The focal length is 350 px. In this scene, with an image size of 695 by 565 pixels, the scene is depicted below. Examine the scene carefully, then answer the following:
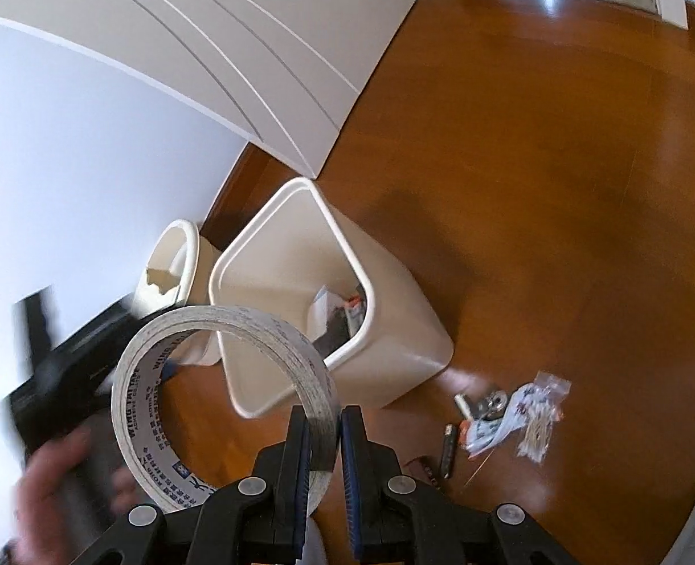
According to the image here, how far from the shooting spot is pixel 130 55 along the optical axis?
1.412 ft

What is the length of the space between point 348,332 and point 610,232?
17.51 inches

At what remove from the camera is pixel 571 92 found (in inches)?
20.01

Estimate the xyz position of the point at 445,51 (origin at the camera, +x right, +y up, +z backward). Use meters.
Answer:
(0.249, 0.582, -0.720)

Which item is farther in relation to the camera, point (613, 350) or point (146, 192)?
point (146, 192)

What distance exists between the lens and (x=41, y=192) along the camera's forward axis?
1.938 feet

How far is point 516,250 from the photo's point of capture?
1.668 ft

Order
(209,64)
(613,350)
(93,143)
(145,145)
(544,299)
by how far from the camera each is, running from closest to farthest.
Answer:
1. (613,350)
2. (544,299)
3. (209,64)
4. (93,143)
5. (145,145)

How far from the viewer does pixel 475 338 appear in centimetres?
50.8

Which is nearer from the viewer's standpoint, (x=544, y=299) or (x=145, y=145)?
(x=544, y=299)

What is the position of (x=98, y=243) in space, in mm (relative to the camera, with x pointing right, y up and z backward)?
(-638, 124, -750)

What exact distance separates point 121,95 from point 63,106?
0.489ft

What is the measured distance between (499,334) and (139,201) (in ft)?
2.860

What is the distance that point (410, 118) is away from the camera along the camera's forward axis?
0.719m

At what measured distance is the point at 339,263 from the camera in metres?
0.562

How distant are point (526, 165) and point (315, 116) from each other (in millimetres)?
480

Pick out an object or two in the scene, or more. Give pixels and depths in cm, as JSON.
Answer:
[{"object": "bin", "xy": [401, 332], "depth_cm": 37.7}]

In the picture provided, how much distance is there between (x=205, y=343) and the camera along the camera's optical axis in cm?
77.4
